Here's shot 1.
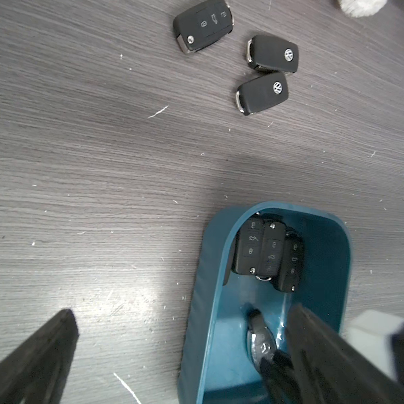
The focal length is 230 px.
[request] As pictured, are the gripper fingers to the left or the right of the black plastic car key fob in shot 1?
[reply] Left
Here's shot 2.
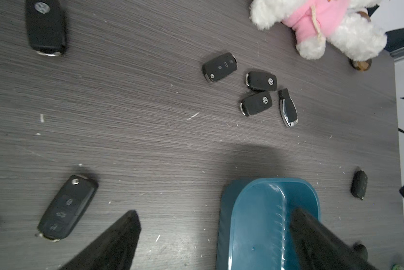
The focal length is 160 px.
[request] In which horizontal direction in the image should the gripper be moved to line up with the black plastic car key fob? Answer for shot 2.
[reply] Left
